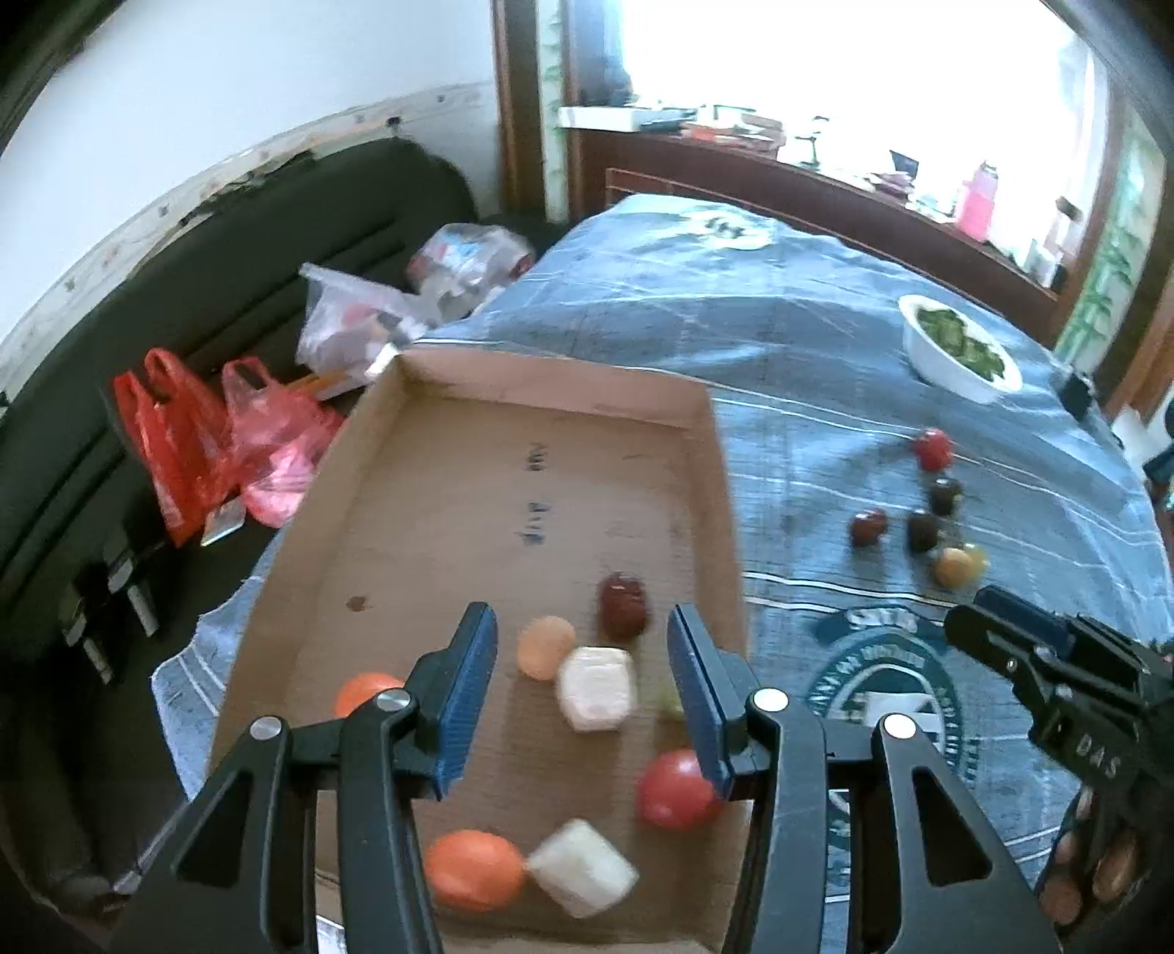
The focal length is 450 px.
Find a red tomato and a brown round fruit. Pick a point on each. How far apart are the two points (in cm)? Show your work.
Red tomato: at (674, 796), depth ≈ 13.8 cm
Brown round fruit: at (621, 594), depth ≈ 20.1 cm
Gap in the image plane ≈ 6.8 cm
Depth gap = 20.1 - 13.8 = 6.3 cm
Straight-line distance = √(gap in the image plane² + depth gap²) = √(6.8² + 6.3²) = 9.3 cm
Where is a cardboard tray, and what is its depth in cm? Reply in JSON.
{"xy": [495, 478], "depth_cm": 25.3}
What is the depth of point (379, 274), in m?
0.89
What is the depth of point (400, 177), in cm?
84.6
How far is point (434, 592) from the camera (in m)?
0.21
